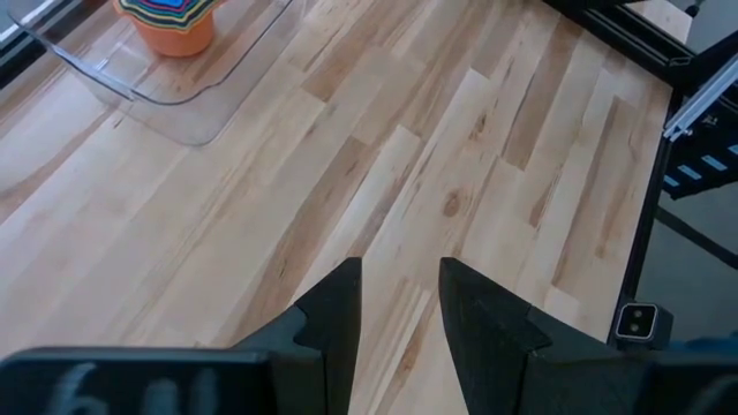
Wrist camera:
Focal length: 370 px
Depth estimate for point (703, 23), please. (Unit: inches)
25.7

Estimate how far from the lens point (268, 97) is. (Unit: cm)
44.4

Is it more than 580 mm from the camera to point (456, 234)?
No.

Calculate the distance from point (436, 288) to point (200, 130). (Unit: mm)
320

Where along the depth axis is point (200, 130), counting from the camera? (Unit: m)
0.414

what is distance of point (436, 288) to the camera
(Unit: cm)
42.7

